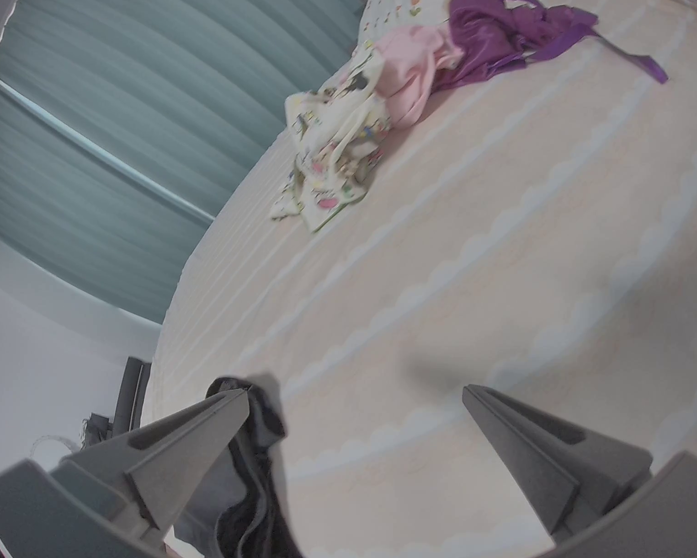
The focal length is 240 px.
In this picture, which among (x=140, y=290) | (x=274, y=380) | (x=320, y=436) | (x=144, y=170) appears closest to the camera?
(x=320, y=436)

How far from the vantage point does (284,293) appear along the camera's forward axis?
295 mm

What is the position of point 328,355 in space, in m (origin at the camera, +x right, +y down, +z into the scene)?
(-0.017, 0.066, 0.201)

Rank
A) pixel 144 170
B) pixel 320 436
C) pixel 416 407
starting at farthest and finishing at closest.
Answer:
pixel 144 170 → pixel 320 436 → pixel 416 407

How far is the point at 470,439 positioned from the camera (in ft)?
0.338

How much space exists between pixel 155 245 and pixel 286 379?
79.72 inches

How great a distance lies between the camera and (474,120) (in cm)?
19.6

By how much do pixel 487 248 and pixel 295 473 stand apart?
232 mm

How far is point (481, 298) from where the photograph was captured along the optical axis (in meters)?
0.133

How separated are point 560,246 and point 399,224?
130 mm

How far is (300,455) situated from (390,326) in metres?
0.135

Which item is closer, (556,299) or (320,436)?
(556,299)

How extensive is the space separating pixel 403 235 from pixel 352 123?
0.136 meters

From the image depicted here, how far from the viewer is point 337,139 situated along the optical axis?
23.1 cm

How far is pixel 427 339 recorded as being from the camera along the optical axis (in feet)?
0.485

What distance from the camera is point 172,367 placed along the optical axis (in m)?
0.613

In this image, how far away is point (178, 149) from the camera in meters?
1.169

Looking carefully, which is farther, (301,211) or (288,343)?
(301,211)

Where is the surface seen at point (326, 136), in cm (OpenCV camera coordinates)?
(-2.4, -15.5, 23.3)

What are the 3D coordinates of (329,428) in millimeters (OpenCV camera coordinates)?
(-15, 117, 166)

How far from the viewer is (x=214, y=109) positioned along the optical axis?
1.082m

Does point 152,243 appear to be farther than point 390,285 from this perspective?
Yes
